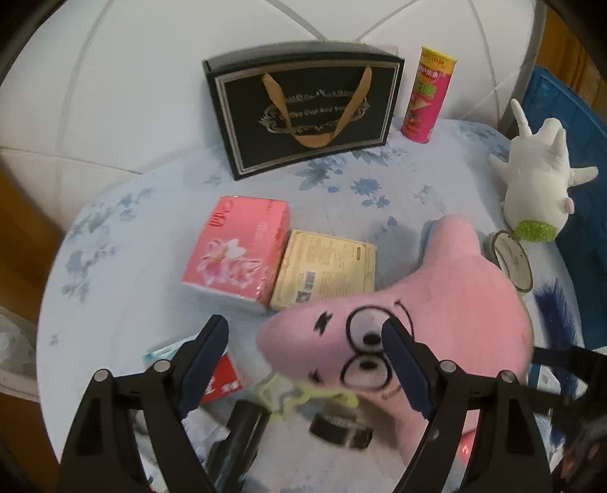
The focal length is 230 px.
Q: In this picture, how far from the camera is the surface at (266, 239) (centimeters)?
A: 22.2 cm or so.
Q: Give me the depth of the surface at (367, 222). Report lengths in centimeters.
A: About 29.5 cm from the camera.
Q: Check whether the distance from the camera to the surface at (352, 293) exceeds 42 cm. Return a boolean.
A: false
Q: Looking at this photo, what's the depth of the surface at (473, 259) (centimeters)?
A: The depth is 13.7 cm.
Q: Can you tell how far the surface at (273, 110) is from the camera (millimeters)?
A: 255 mm or so.
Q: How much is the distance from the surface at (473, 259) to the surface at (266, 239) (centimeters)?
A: ~18.1 cm
